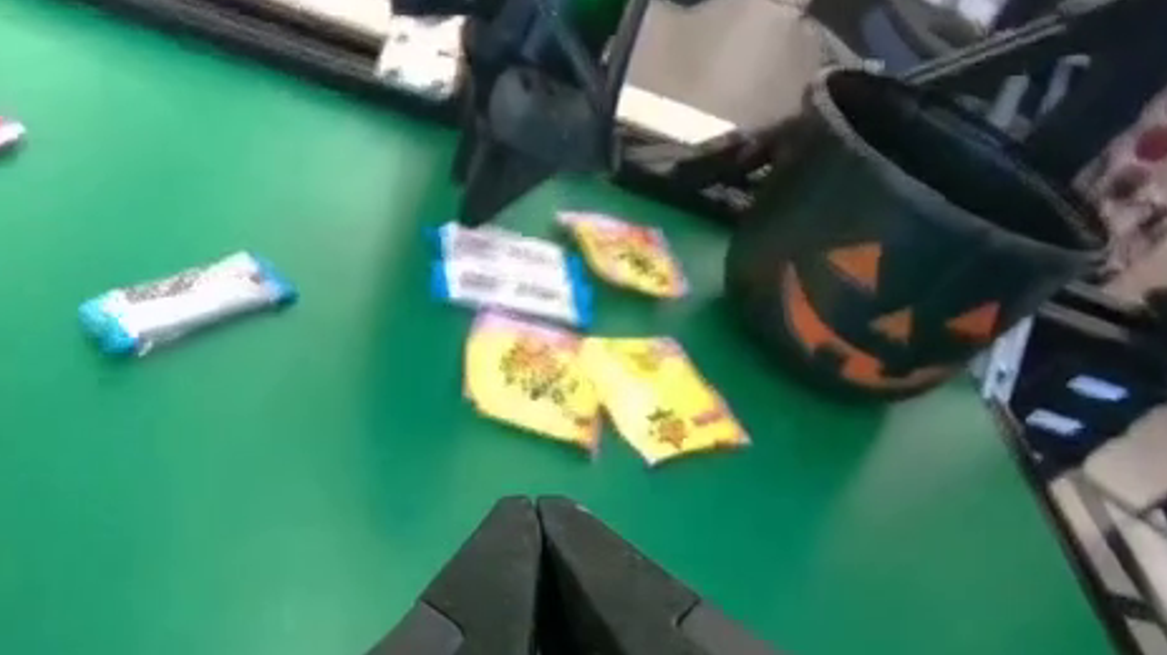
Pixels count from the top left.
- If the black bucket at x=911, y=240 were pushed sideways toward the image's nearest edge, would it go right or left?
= right
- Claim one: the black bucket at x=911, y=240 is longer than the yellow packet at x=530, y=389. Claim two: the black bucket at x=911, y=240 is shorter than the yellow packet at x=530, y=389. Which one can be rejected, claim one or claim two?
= claim two
